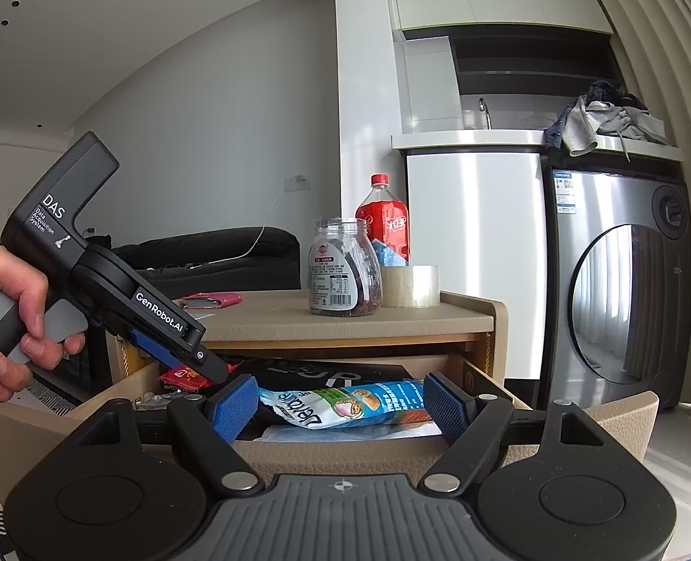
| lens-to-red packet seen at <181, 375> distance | 23.8 cm |
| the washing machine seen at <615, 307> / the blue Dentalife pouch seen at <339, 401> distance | 105.2 cm |
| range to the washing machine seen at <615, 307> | 84.0 cm |
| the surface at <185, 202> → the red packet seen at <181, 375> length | 235.6 cm |
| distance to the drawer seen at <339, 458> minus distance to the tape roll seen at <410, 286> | -33.5 cm |
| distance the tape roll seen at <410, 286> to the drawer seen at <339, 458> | 35.0 cm |
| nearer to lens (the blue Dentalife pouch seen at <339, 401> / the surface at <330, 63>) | the blue Dentalife pouch seen at <339, 401> |
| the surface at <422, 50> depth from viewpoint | 141.0 cm |
